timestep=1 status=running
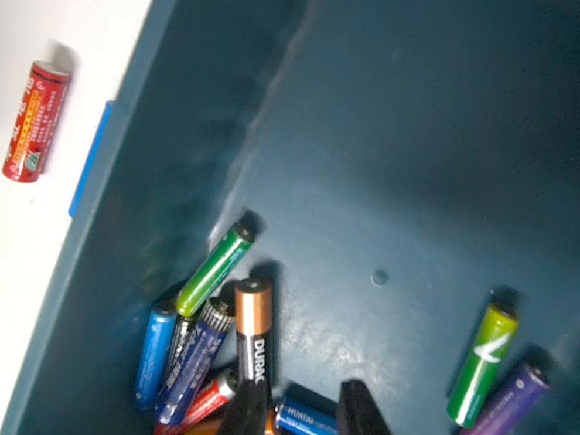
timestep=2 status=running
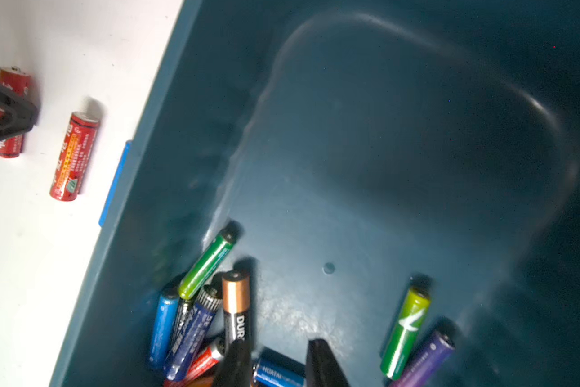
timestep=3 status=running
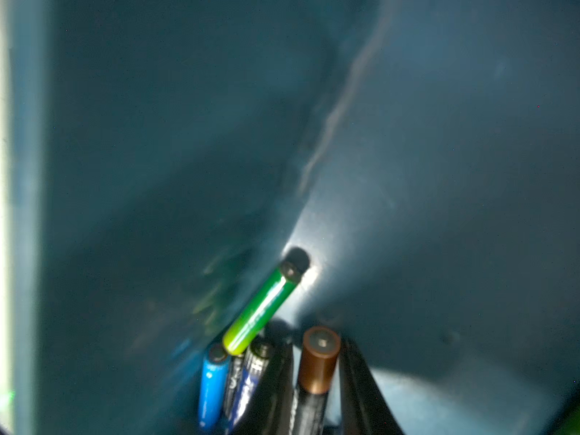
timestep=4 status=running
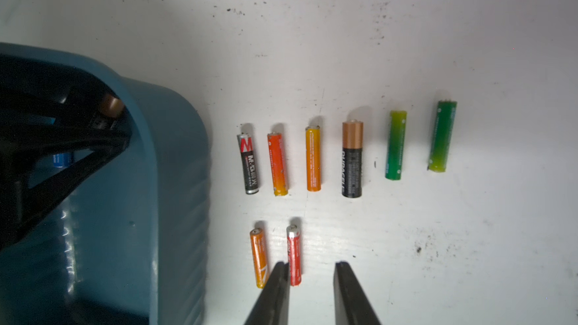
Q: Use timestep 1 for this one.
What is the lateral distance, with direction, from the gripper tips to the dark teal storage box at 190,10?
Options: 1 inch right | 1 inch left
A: 1 inch left
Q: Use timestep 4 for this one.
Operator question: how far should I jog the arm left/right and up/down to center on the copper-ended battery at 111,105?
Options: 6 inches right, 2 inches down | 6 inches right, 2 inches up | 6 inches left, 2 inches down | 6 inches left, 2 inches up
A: 6 inches left, 2 inches up
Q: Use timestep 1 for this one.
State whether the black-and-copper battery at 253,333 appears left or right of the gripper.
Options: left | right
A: left
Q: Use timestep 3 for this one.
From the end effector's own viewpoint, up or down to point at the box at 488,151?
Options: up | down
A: up
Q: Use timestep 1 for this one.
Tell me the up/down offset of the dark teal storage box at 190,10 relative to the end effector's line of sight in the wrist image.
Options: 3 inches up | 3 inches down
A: 3 inches up
